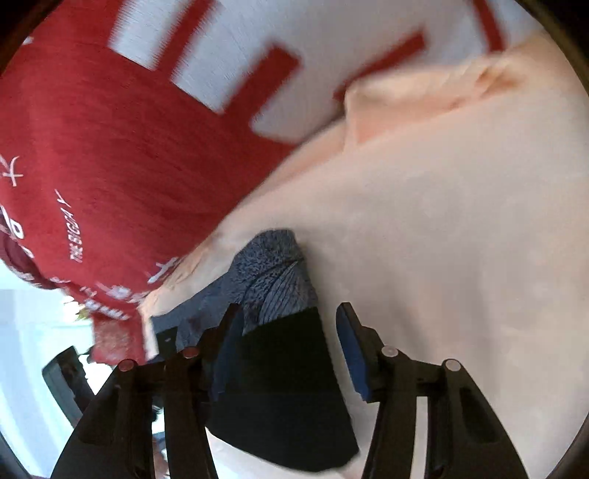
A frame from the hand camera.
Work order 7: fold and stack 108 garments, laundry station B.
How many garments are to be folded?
The work order calls for 108 garments.
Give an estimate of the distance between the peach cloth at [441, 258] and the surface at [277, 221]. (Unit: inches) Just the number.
5.2
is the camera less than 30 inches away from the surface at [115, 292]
Yep.
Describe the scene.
A black gripper reaches toward a crumpled dark piece of fabric lying on a pale peach cloth. Red fabric with white printed markings lies beyond it, and the lower left background is blurry.
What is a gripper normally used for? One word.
Grasping
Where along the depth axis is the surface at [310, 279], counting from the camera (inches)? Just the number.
6.7
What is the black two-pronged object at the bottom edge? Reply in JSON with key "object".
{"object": "gripper"}
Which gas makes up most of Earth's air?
Nitrogen
